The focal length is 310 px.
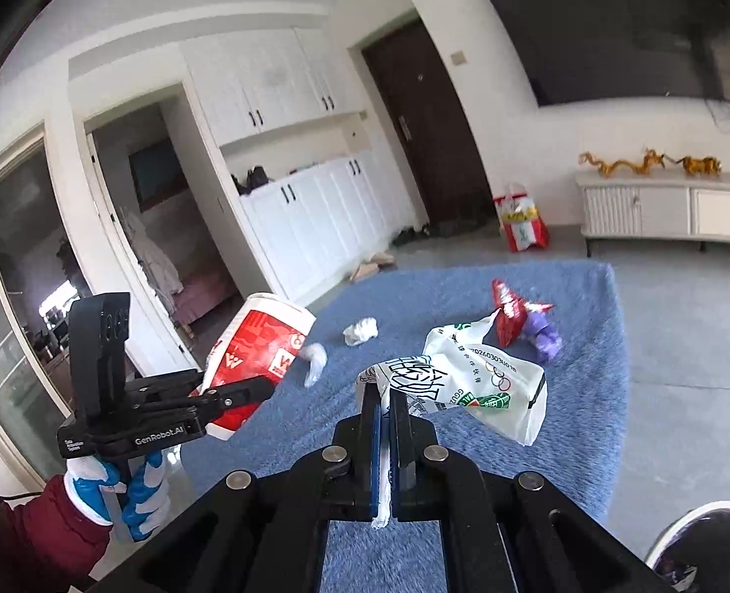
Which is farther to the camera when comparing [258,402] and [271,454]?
[271,454]

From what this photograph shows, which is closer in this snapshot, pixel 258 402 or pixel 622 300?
pixel 258 402

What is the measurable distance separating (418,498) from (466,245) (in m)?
2.159

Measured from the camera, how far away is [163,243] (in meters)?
3.440

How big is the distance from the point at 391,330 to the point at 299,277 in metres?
1.810

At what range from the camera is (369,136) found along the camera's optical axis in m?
2.619

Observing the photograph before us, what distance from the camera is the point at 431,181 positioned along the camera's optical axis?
2.729 m

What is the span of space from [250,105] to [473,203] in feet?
6.638

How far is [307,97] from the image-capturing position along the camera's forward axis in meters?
2.155

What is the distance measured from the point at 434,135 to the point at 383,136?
1.574 ft

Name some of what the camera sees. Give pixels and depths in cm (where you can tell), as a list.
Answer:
- red wrapper (511,313): 34.6 cm
- white printed plastic bag (482,382)

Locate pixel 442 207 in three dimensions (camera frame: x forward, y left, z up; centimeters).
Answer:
(279.5, -73.1, 85.8)

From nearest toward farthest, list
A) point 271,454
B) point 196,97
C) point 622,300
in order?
point 271,454 < point 622,300 < point 196,97

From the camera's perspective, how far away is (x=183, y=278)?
337.6cm

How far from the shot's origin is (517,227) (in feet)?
5.132

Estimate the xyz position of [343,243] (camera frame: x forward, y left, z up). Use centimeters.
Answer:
(247.9, 17.9, 42.9)

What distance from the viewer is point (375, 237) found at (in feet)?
8.873

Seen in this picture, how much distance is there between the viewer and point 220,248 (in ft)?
8.407
